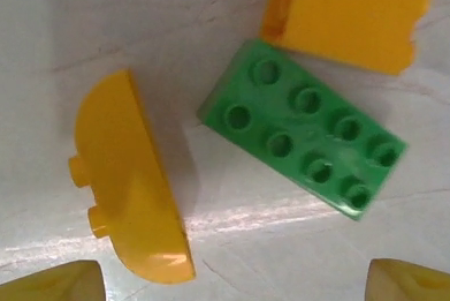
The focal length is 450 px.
Required end-effector translation to the yellow brick located at <345, 5>?

right by 3.2cm; up by 4.4cm; forward by 6.0cm

Need to align with the green lego located at <268, 106>: what's my horizontal and vertical correction?

right by 1.1cm; up by 1.2cm

Robot self-check: advance 2.7cm in gripper direction; still short of the green lego located at <268, 106>?

yes

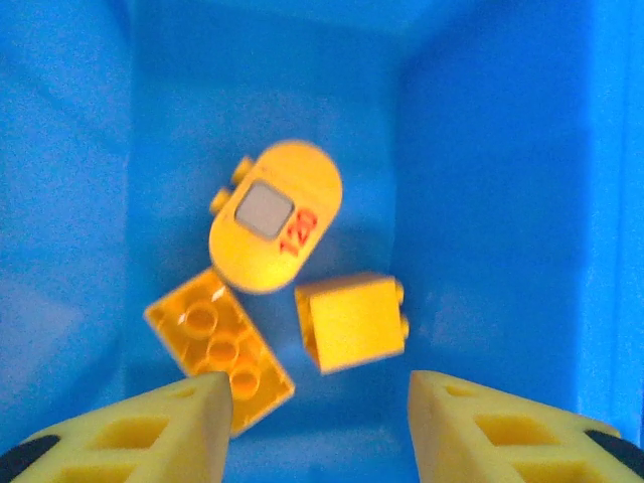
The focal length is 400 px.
Robot self-check: advance 10cm in gripper direction; still short of the yellow brick located at <352, 322>?

no

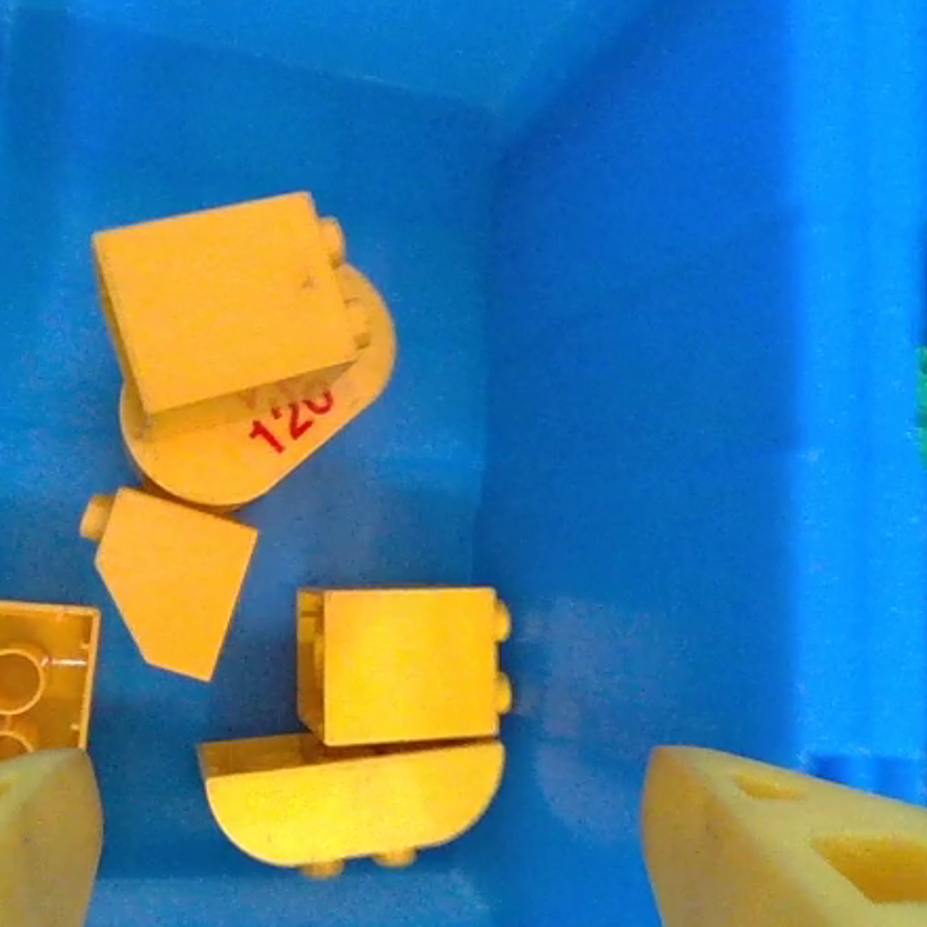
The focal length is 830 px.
Robot self-check: advance 20cm in gripper direction; still short of the yellow brick located at <171, 561>?

no

